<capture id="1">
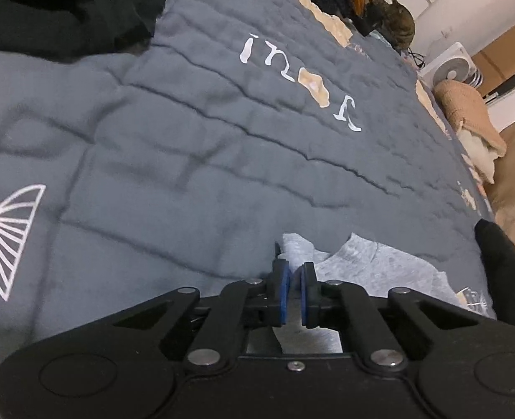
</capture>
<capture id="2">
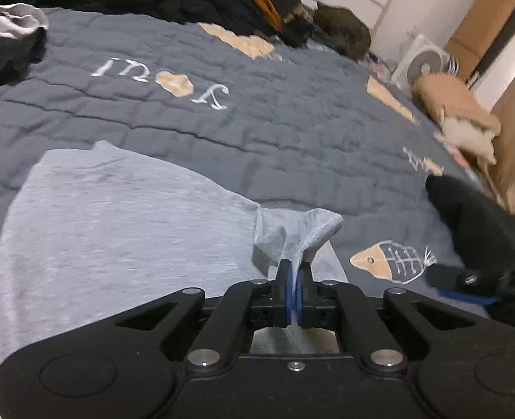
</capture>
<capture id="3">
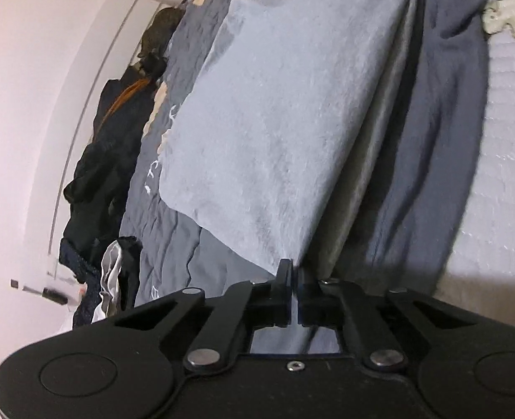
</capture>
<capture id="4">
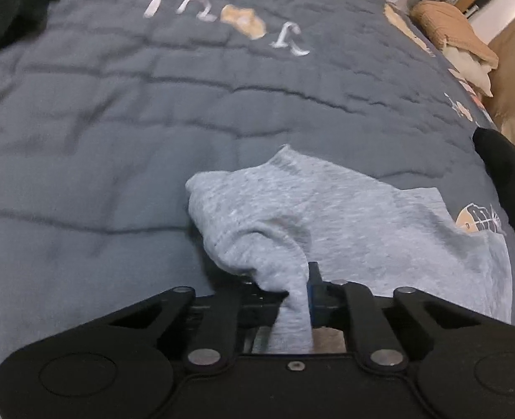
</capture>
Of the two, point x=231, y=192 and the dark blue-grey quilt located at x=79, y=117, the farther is the dark blue-grey quilt located at x=79, y=117.
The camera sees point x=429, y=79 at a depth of 531 mm.
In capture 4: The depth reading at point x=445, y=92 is 546 mm.
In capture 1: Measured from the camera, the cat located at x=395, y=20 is 1026 mm away.
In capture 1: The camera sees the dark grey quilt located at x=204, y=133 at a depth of 204 mm.
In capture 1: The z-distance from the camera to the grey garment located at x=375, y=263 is 193 mm.
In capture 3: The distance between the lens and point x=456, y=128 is 141 mm.
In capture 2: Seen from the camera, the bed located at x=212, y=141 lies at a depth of 351 mm.
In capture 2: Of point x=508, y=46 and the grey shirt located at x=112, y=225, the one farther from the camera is point x=508, y=46.
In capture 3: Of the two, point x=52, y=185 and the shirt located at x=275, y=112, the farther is point x=52, y=185.
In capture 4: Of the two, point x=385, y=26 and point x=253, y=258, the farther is point x=385, y=26.
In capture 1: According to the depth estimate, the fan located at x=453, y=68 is 1364 mm from the camera.
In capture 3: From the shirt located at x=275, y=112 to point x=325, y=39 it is 66 mm.
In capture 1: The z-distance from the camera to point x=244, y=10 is 338 mm.
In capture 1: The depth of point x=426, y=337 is 64 mm.
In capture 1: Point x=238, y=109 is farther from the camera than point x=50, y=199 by 116 mm.
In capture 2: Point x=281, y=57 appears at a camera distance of 736 mm.
